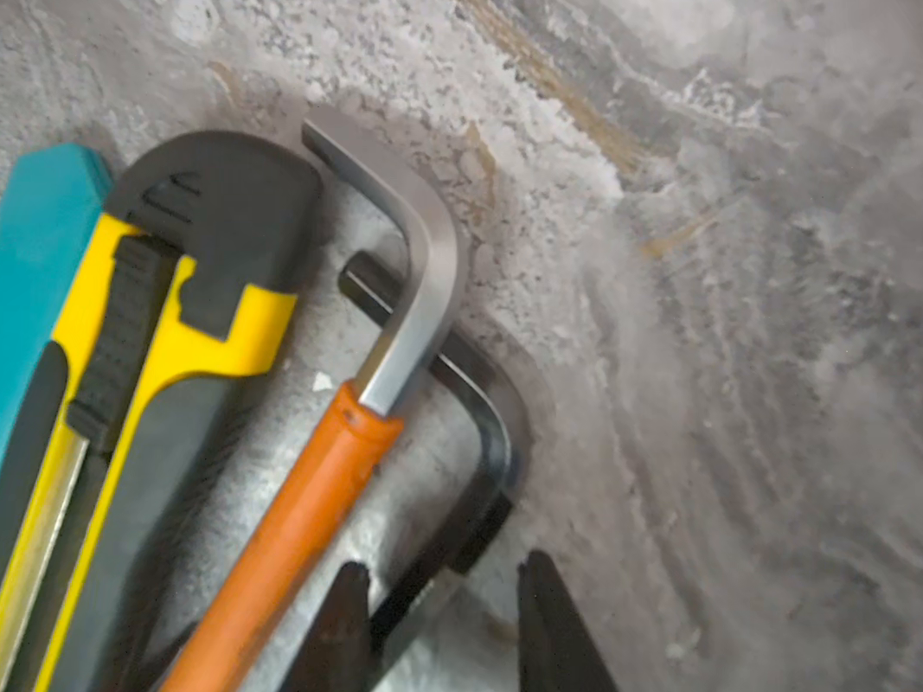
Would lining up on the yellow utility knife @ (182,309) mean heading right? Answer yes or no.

No

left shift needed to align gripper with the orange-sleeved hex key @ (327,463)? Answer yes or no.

Yes

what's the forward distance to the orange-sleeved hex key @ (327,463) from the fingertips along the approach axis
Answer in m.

Approximately 0.007 metres

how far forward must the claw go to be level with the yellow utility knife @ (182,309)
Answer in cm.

Approximately 2.0 centimetres

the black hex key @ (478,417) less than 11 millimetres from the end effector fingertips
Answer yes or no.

No

